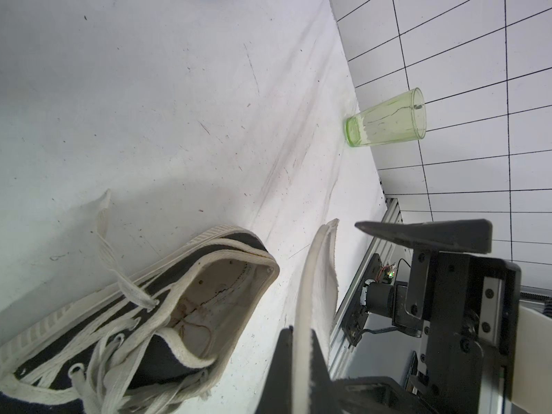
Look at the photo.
Operator: Are the camera and point (19, 206) separated by more than 70 millimetres? Write 1 for yes and 0 for no.
Robot: 1
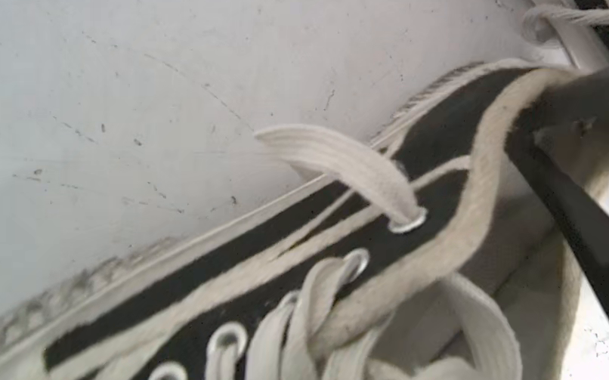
Operator: Are the camera and point (248, 57) separated by more than 90 millimetres? Write 1 for yes and 0 for no.
Robot: 1
